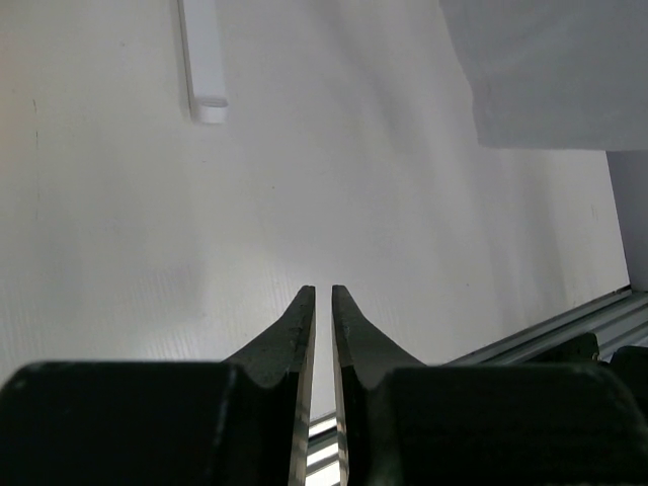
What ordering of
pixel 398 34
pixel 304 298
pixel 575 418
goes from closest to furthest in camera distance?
pixel 575 418
pixel 304 298
pixel 398 34

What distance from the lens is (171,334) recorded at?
33.6 centimetres

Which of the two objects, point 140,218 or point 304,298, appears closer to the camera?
point 304,298

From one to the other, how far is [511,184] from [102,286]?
50.8cm

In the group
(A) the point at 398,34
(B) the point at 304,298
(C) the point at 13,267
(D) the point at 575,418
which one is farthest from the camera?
(A) the point at 398,34

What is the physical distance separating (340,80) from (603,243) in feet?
1.70

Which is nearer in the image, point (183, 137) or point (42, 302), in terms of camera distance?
point (42, 302)

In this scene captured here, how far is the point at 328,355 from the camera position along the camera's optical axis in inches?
15.82

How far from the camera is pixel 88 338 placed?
12.16 inches

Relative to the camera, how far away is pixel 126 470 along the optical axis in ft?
0.10

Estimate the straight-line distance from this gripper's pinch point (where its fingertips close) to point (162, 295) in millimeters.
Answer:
234

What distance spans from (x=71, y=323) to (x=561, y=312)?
0.61m

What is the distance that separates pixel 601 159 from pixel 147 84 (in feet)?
2.27

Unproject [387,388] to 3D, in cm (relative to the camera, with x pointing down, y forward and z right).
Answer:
(1.5, 4.0, 0.6)

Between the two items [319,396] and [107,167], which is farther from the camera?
[319,396]

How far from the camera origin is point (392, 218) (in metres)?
0.45

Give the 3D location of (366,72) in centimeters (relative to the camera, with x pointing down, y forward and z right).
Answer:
(-19.3, 45.0, 4.6)

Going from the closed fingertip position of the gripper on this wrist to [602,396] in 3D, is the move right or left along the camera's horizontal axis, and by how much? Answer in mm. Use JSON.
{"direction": "right", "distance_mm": 25}

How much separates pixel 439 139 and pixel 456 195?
0.242 feet

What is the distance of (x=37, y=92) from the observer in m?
0.31

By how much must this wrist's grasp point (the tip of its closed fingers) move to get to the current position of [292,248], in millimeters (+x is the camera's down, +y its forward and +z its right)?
(-11, 244, -32)

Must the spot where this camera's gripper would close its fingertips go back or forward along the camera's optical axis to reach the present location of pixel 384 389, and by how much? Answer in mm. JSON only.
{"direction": "back", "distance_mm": 108}

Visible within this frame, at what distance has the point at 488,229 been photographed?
20.43 inches

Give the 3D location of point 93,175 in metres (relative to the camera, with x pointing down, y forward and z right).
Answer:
(-0.054, 0.321, -0.190)

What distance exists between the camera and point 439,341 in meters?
0.47

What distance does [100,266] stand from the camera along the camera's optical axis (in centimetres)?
31.7

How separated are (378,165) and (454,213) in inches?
4.80
